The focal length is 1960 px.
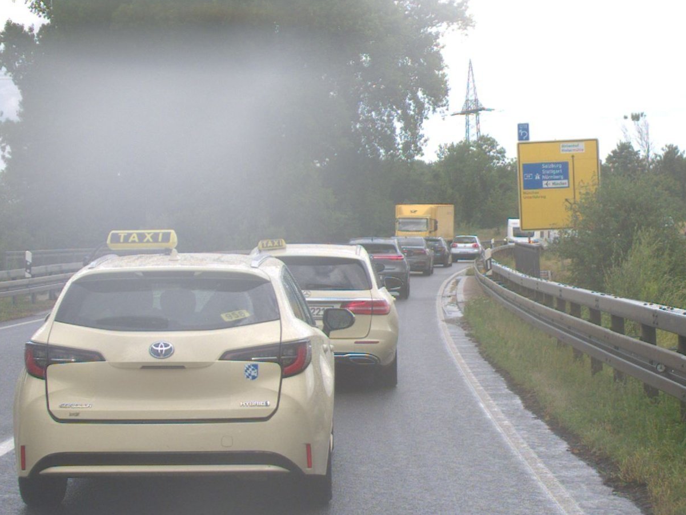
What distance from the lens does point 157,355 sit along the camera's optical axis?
10.1 meters

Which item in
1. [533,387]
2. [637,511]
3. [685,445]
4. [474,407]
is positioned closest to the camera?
[637,511]

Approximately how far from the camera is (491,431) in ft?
51.8

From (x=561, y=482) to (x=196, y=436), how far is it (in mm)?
3262

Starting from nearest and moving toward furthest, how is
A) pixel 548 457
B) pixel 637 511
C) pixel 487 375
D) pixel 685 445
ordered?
pixel 637 511, pixel 685 445, pixel 548 457, pixel 487 375

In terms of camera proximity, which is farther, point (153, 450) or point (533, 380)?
point (533, 380)

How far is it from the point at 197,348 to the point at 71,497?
1333 mm

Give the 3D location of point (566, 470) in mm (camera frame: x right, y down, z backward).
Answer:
(1522, 1438, -13296)

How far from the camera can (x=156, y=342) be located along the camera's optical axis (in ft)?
33.5

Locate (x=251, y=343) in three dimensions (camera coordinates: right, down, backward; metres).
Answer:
(-0.48, 0.44, -10.23)

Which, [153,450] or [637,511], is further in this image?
[637,511]

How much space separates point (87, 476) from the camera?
10.1 meters

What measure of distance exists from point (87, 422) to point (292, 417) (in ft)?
3.49

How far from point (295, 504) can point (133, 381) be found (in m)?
1.22

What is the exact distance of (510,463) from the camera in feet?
44.9

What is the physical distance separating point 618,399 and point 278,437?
23.7 ft

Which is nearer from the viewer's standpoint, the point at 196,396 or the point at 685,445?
the point at 196,396

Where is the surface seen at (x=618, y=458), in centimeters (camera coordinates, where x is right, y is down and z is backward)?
(187, 135, -1328)

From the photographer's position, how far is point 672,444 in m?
12.7

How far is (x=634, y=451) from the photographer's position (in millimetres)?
13177

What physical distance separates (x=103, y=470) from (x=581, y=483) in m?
3.51

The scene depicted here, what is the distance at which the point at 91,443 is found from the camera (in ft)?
33.3

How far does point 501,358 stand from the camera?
25.5m
